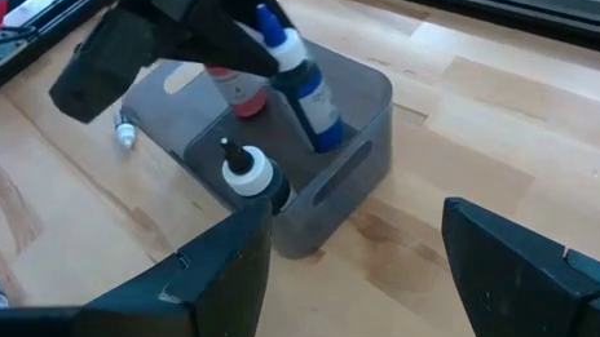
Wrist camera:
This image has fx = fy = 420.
**Figure out whether the blue-capped bottle at (x=308, y=93) or the red-topped bottle at (x=243, y=93) is nearer the camera.**
blue-capped bottle

**Camera-to-point at (x=508, y=310) range? Answer in millimeters. No need to be exact.**
77

**By what amount is the point at (x=298, y=136) deeper than the point at (x=542, y=266)? Answer in millimeters. No need to be exact.**
315

**How far back from the lens is the point at (x=27, y=238)? Answer in millimeters. No need to be exact.**
412

**For this image, determine the depth of the point at (x=482, y=298). Answer in millimeters. No need to be exact.**
86

**Relative to the camera, is the point at (x=555, y=320) nearer than the point at (x=124, y=273)?**
Yep.

**how far between the point at (x=298, y=136) and the red-topped bottle at (x=243, y=93)
Answer in millimeters. No need to be exact.**
63

